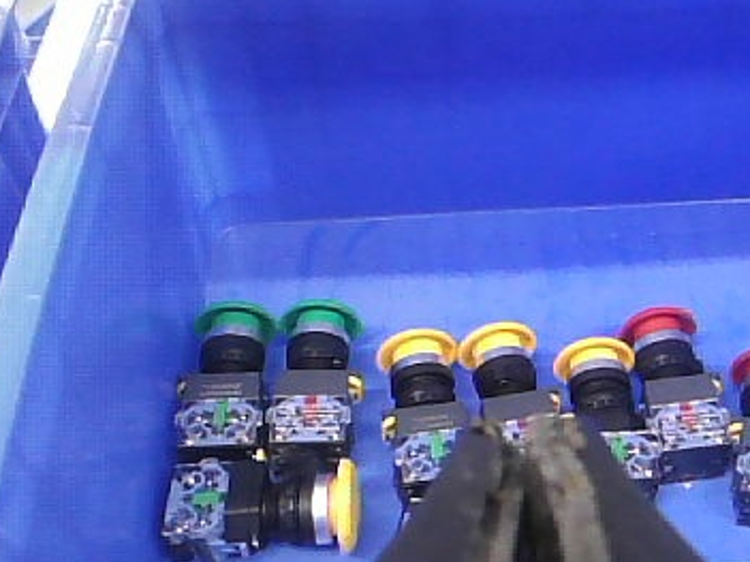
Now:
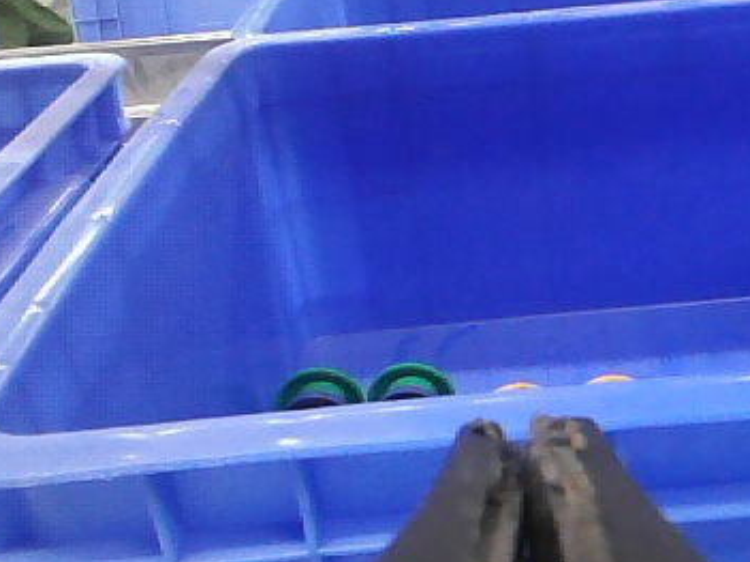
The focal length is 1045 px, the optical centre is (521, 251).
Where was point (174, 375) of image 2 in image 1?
[108, 385]
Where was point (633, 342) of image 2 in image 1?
[525, 252]
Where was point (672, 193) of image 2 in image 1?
[572, 118]
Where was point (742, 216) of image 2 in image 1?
[636, 140]
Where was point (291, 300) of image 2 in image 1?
[201, 203]
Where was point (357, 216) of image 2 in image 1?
[265, 127]
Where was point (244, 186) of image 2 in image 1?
[153, 127]
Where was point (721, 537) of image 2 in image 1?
out of view
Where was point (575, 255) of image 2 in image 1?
[477, 166]
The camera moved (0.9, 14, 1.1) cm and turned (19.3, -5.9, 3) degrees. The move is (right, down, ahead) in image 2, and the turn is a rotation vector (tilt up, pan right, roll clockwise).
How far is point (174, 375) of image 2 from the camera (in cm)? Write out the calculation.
Same point in image 1: (108, 385)
Lens distortion: small
With the camera's turn undone = (108, 385) rotated by (-19.3, 5.9, -3) degrees = (209, 783)
Parallax in y = 783 - 375 = 408 px
Pixels from centre = 783 - 251 = 532 px
Depth = (focal length · move down - pixels from centre · move ahead) / parallax = (1045 · 14 - 532 · 1.1) / 408 = (14630 - 585.2) / 408 = 14044.8 / 408 = 34.4 cm
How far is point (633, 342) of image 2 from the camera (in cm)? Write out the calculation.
Same point in image 1: (525, 252)
Lens distortion: small
With the camera's turn undone = (525, 252) rotated by (-19.3, 5.9, -3) degrees = (647, 616)
Parallax in y = 616 - 342 = 274 px
Pixels from centre = 616 - 251 = 365 px
Depth = (focal length · move down - pixels from centre · move ahead) / parallax = (1045 · 14 - 365 · 1.1) / 274 = (14630 - 401.5) / 274 = 14228.5 / 274 = 51.9 cm
